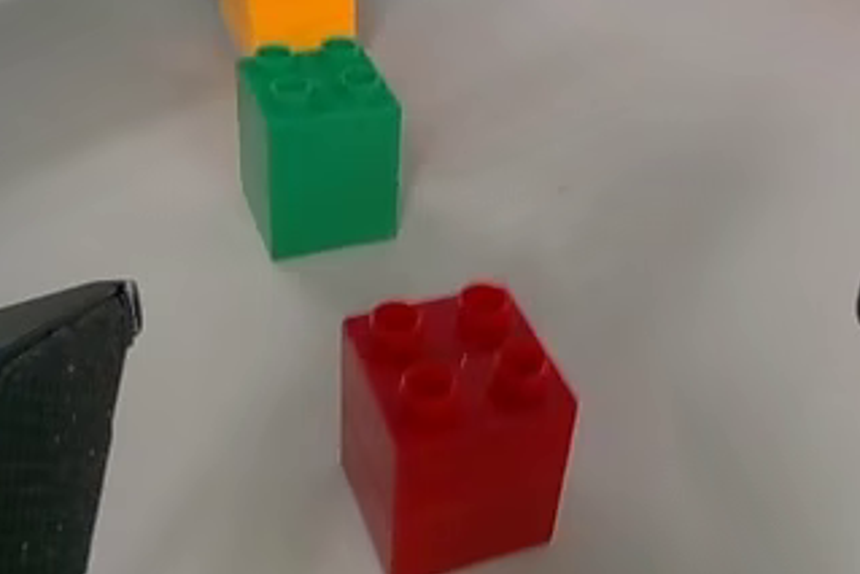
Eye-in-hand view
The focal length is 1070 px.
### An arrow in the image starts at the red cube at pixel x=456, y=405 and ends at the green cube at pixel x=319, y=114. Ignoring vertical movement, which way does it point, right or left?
Left.

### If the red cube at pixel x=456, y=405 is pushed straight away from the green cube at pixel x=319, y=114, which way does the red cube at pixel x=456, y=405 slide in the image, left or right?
Right.

